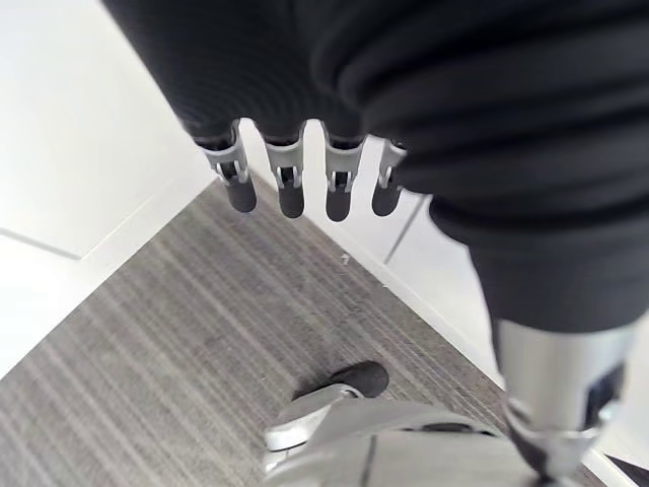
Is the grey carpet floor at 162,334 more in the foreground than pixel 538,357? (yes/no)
No.
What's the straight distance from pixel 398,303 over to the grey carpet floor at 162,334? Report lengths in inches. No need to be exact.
19in.
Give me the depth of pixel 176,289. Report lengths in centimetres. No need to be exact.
62cm.
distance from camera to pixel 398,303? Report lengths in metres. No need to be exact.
0.62m.
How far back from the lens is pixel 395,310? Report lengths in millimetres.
621mm.
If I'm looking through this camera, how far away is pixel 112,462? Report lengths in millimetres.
565mm.
